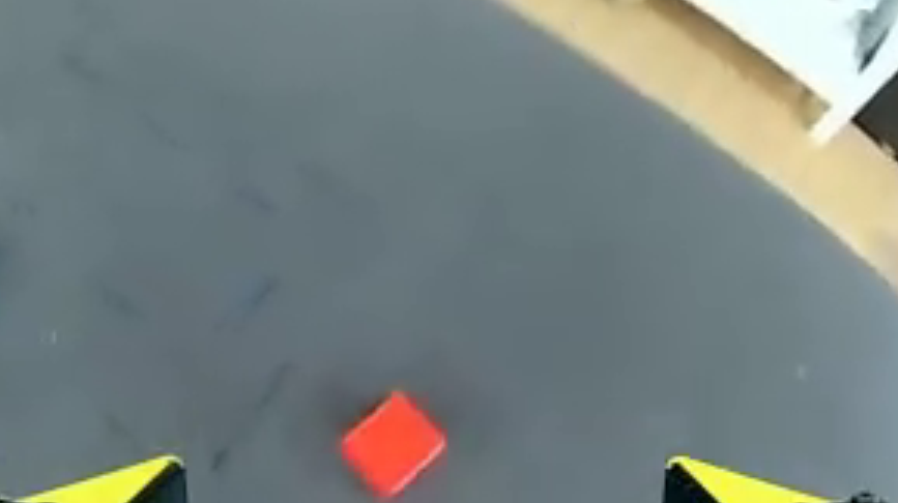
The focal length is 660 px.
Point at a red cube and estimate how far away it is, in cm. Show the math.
Location: (399, 439)
Edges: (358, 476), (425, 415)
Size in the image = sqrt((425 - 358)^2 + (476 - 415)^2) = 91 px
Real size: about 3.7 cm
Distance = focal length * real size / size in the image = 660 * 3.7 / 91 = 26.8 cm
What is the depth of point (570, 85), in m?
0.395
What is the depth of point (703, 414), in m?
0.314
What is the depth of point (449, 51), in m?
0.393
